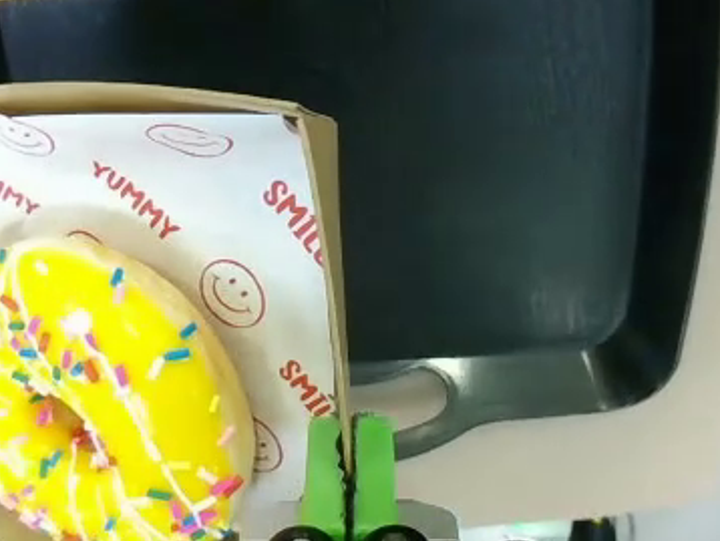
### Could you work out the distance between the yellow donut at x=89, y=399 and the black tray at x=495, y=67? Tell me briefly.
187 millimeters or so.

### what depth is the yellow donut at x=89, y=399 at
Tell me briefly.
Approximately 143 millimeters.

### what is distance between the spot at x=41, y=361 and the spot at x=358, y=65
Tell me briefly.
They're about 163 millimeters apart.

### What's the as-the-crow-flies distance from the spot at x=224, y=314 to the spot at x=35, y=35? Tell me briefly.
171 millimeters or so.

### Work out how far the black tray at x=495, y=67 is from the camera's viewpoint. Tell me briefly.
258 millimeters.

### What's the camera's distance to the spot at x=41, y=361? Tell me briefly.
It's 143 millimeters away.

